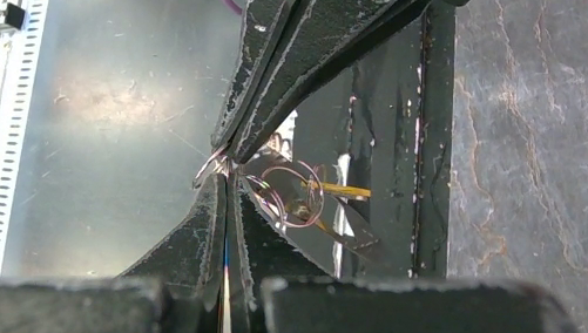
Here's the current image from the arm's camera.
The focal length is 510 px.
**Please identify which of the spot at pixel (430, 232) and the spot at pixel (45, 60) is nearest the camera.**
spot at pixel (430, 232)

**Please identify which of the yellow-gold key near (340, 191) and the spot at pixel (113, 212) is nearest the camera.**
yellow-gold key near (340, 191)

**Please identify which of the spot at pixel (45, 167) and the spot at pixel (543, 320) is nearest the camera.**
spot at pixel (543, 320)

